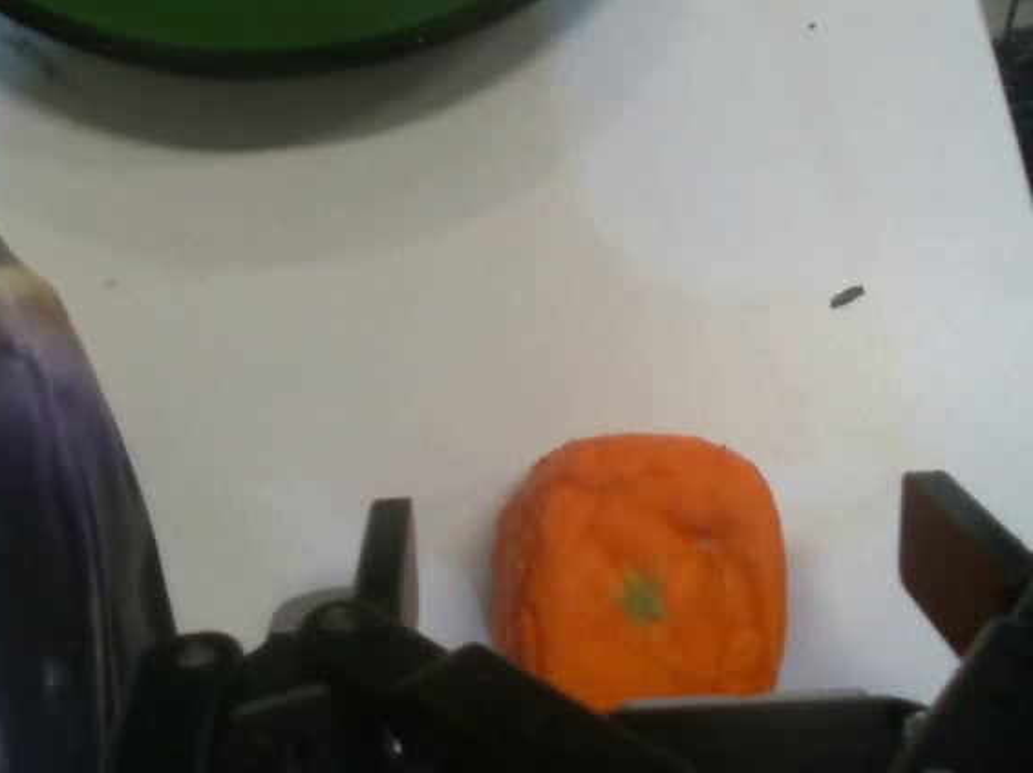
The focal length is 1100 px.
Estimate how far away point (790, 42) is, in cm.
26.2
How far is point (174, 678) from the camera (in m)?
0.115
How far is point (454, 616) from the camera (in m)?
0.234
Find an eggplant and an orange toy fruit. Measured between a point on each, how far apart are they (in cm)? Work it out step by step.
Eggplant: pixel (37, 519), depth ≈ 21.3 cm
Orange toy fruit: pixel (640, 563), depth ≈ 19.9 cm
Offset in the image plane ≈ 11.3 cm
Depth offset = 21.3 − 19.9 = 1.4 cm
Distance = √(offset in the image plane² + depth offset²) = √(11.3² + 1.4²) = 11.4 cm
